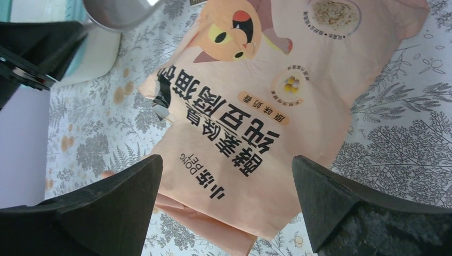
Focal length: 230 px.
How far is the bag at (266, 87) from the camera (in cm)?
23.6
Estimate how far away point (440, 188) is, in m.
0.215
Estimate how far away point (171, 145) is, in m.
0.250
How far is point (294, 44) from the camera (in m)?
0.213
